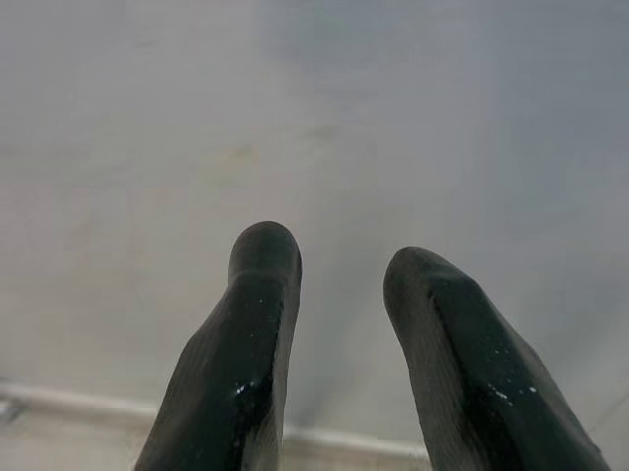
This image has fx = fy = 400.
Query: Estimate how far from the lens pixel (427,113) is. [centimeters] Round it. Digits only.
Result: 32
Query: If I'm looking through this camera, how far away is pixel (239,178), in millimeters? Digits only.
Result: 375
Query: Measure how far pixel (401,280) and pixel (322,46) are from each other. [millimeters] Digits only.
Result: 250
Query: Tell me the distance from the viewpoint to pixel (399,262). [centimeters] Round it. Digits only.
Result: 10
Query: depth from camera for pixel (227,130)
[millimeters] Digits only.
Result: 346
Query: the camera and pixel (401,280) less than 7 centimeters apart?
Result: no
